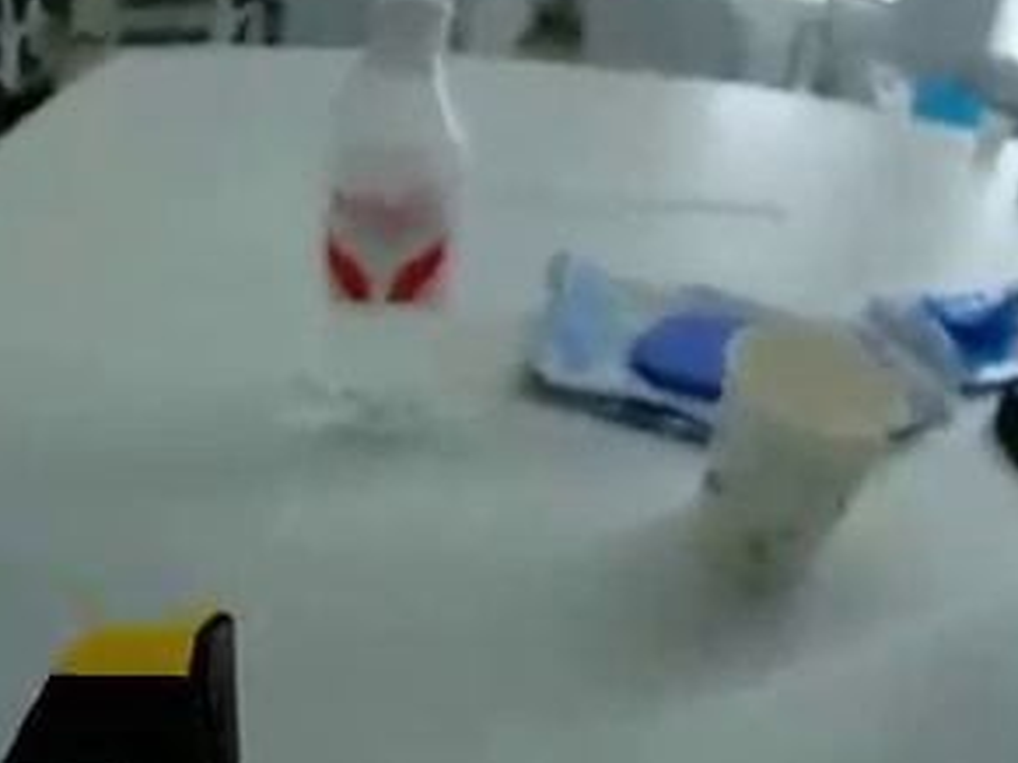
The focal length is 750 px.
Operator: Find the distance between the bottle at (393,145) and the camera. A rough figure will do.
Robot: 10 in
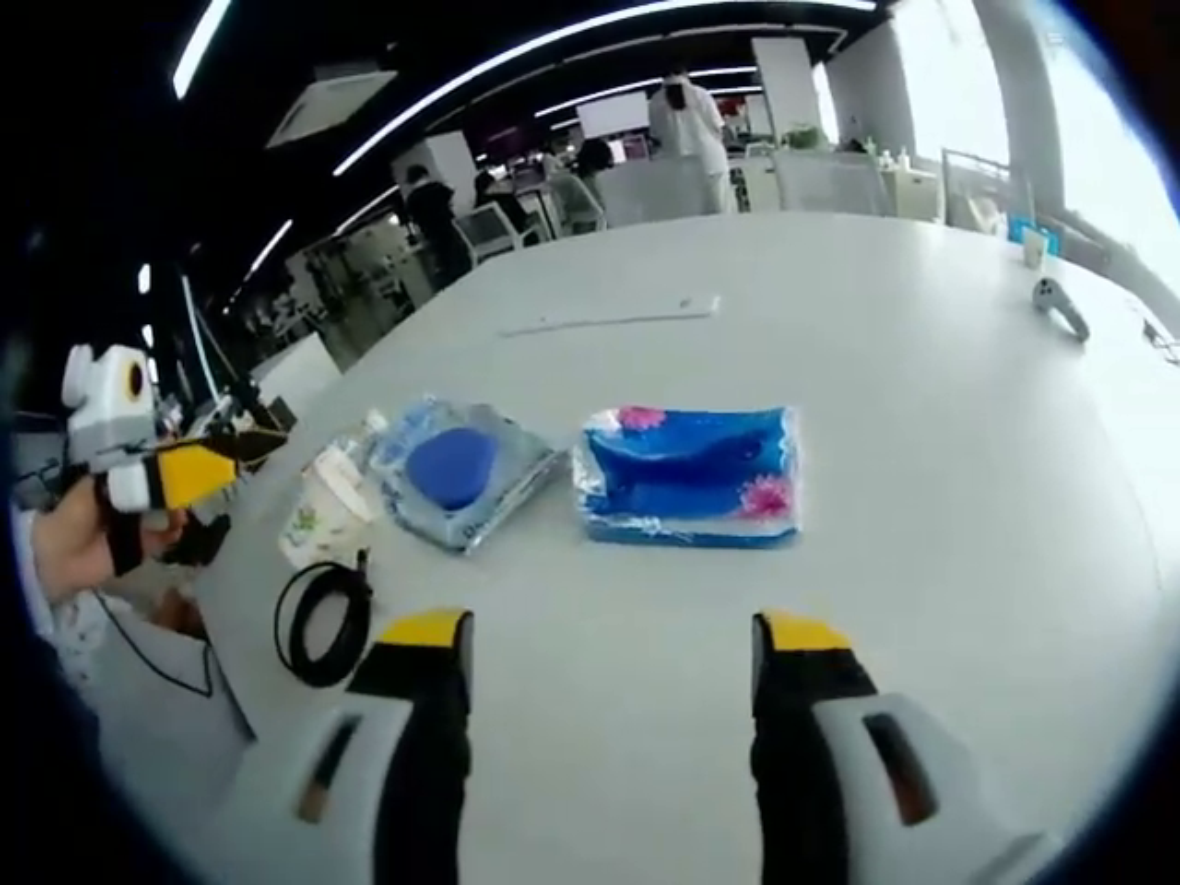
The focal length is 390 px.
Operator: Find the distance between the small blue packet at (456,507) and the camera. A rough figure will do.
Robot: 11 in
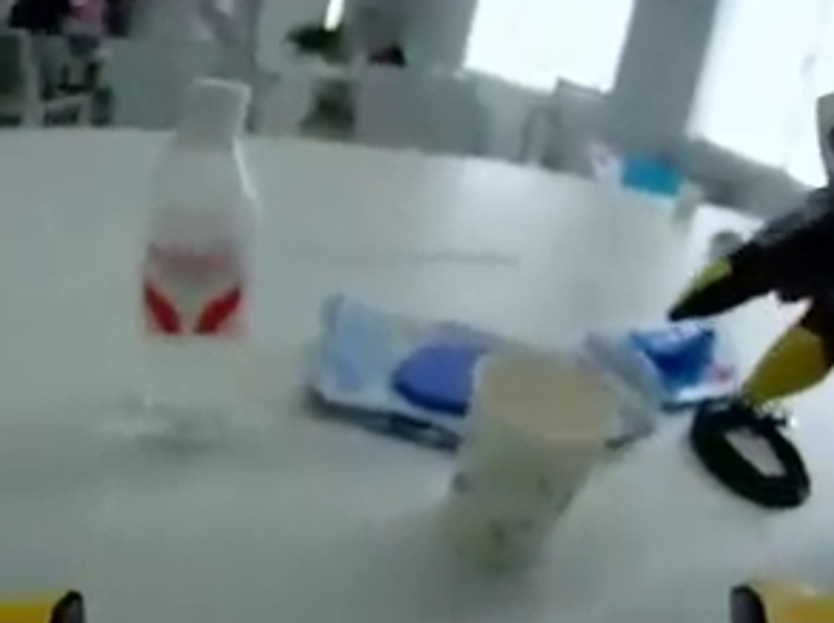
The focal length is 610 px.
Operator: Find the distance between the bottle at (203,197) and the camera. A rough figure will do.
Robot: 10 in
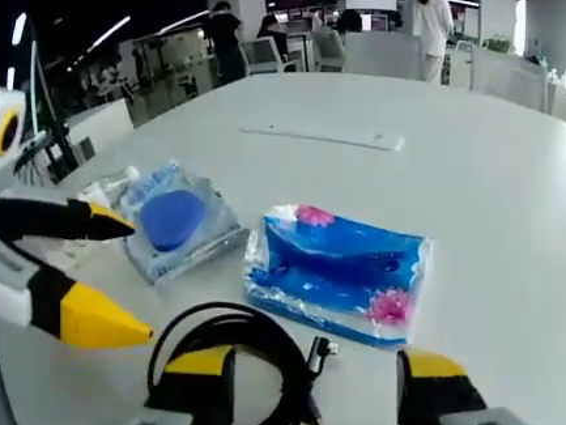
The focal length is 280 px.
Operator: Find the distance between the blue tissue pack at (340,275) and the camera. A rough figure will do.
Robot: 8 in
